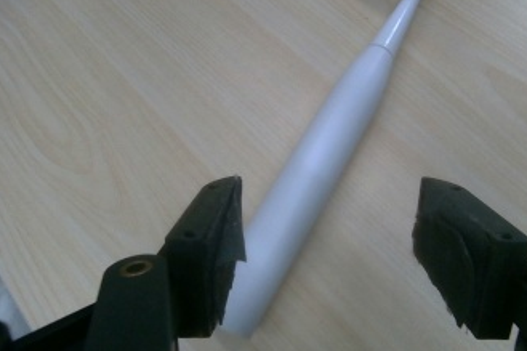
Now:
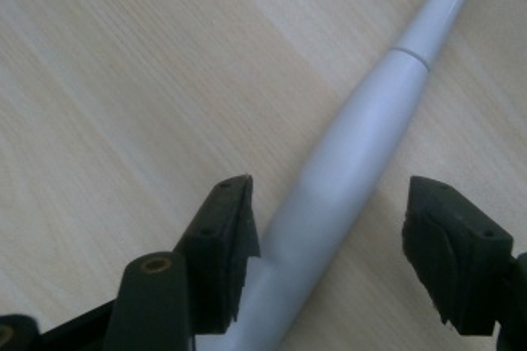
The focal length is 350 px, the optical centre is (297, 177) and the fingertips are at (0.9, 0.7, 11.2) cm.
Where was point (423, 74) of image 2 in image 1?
[390, 62]
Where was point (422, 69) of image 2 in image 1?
[389, 58]
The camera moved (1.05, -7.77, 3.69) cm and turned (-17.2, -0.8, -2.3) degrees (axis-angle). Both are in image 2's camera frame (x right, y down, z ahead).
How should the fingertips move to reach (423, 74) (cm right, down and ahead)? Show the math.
Match in image 1: (390, 62)
Lens distortion: small
Without the rotation = (390, 62) rotated by (17.2, 0.8, 2.3) degrees = (419, -67)
Parallax in y = -67 - 74 = -141 px
Pixels from centre = -67 - 177 = -244 px
Depth = (focal length · move down - pixels from centre · move ahead) / parallax = (350 · (-7.77) - (-244) · 3.69) / (-141) = (-2719.5 - (-900.36)) / (-141) = -1819.14 / (-141) = 12.9 cm
Right of the camera = (x - centre x) · depth / focal length = (423 - 297) · 12.9 / 350 = 4.6 cm
Down from the camera = (y - centre y) · depth / focal length = (74 - 177) · 12.9 / 350 = -3.8 cm
From the fingertips = (right, down, depth) - fingertips = (4.6, -3.8, 12.9) - (0.9, 0.7, 11.2) = (3.7, -4.5, 1.7) cm
Between the fingers? no
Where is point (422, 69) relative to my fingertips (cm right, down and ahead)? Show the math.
Match in image 1: (389, 58)
Lens distortion: small
Without the rotation = (389, 58) rotated by (17.2, 0.8, 2.3) degrees = (418, -73)
Parallax in y = -73 - 69 = -142 px
Pixels from centre = -73 - 177 = -250 px
Depth = (focal length · move down - pixels from centre · move ahead) / parallax = (350 · (-7.77) - (-250) · 3.69) / (-142) = (-2719.5 - (-922.5)) / (-142) = -1797 / (-142) = 12.7 cm
Right of the camera = (x - centre x) · depth / focal length = (422 - 297) · 12.7 / 350 = 4.5 cm
Down from the camera = (y - centre y) · depth / focal length = (69 - 177) · 12.7 / 350 = -3.9 cm
From the fingertips = (right, down, depth) - fingertips = (4.5, -3.9, 12.7) - (0.9, 0.7, 11.2) = (3.6, -4.6, 1.5) cm
Between the fingers? no
